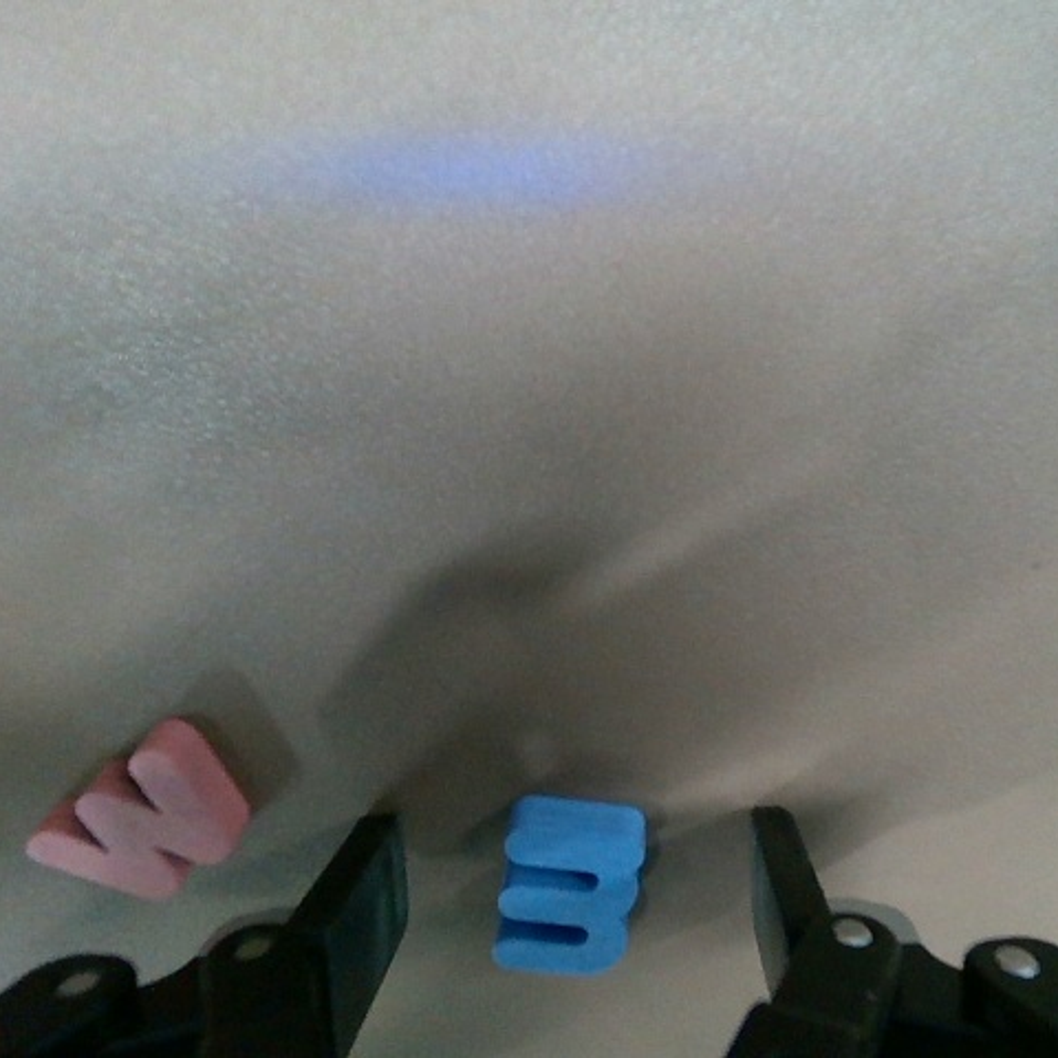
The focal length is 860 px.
From where the picture was taken, the blue letter @ (569, 882) is about 5.8 inches away.
From the image, the width of the blue letter @ (569, 882) is estimated at 0.9 inches.
